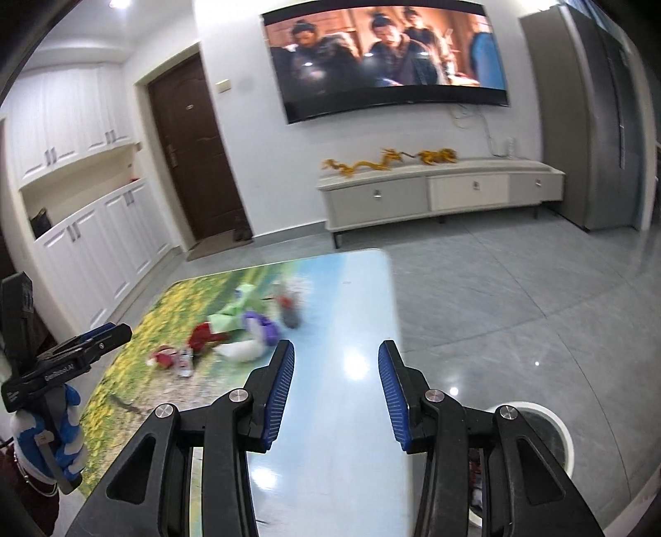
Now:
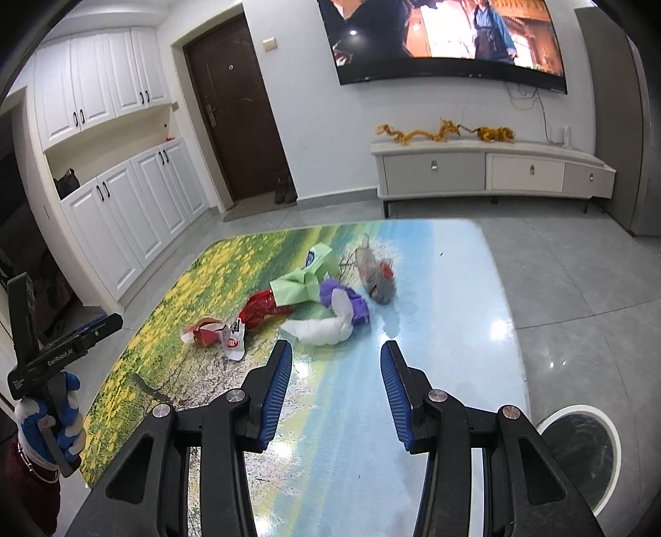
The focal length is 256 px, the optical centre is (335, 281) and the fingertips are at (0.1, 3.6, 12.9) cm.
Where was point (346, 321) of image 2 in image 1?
[260, 343]
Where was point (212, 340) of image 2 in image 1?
[169, 362]
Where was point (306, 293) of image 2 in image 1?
[235, 323]
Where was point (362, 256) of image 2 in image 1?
[275, 292]
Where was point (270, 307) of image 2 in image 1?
[210, 336]
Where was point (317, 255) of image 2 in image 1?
[244, 293]
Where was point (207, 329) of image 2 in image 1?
[164, 354]
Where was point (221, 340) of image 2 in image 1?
[175, 362]
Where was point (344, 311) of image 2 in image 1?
[258, 335]
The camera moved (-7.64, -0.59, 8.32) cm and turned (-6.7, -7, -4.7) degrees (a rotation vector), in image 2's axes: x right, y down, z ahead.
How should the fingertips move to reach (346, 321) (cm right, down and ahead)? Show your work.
In image 1: (260, 343)
Lens distortion: too large to triangulate
Depth by eye ≈ 26.4 cm
Right of the camera = (x - centre x) · depth / focal length = (346 - 335) · 26.4 / 256 = 1.1 cm
Down from the camera = (y - centre y) · depth / focal length = (321 - 281) · 26.4 / 256 = 4.1 cm
From the fingertips = (right, down, depth) - fingertips = (1.1, 4.1, 26.4) - (0.1, 3.6, 12.9) = (1.0, 0.5, 13.5) cm
Would the fingertips close on that exact spot? no
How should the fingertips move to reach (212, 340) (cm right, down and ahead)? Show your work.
In image 1: (169, 362)
Lens distortion: too large to triangulate
Depth by eye ≈ 29.4 cm
Right of the camera ≈ -15.7 cm
Down from the camera ≈ 7.4 cm
From the fingertips = (right, down, depth) - fingertips = (-15.7, 7.4, 29.4) - (0.1, 3.6, 12.9) = (-15.8, 3.8, 16.5) cm
Would the fingertips close on that exact spot? no
